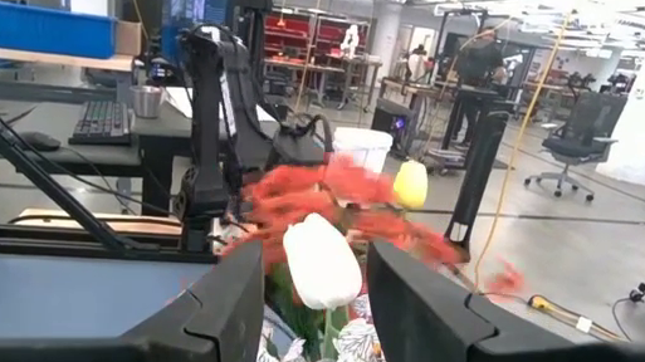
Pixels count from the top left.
TCP correction for the white tulip at (321, 262): right by 1.0 centimetres, then down by 4.6 centimetres
